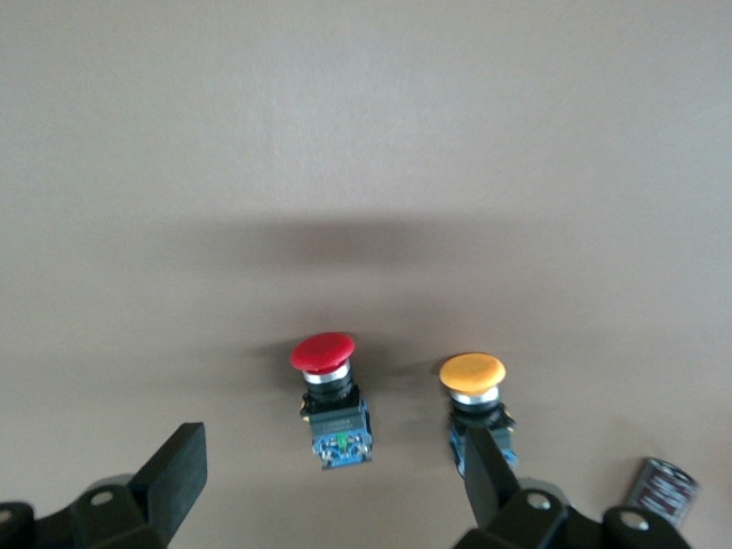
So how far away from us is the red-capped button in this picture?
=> 26.2 cm
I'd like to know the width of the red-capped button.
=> 3.6 cm
